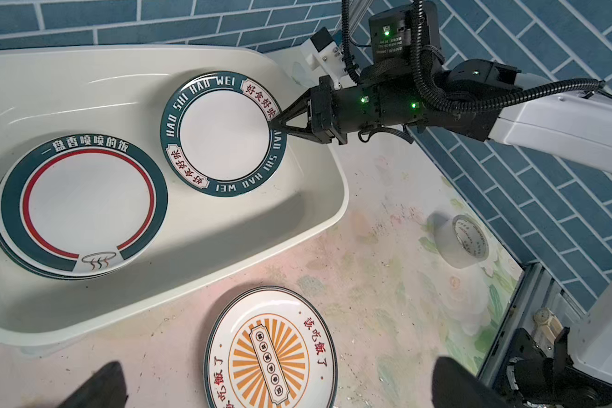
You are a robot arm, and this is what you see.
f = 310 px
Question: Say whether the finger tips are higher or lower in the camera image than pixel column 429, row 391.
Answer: Higher

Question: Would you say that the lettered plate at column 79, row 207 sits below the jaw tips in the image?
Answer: No

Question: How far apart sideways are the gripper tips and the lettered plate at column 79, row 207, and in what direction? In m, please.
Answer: Left by 0.239 m

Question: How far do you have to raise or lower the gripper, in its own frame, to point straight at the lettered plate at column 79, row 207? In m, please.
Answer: Down by 0.101 m

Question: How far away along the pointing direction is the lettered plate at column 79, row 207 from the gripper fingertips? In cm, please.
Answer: Roughly 28.0 cm

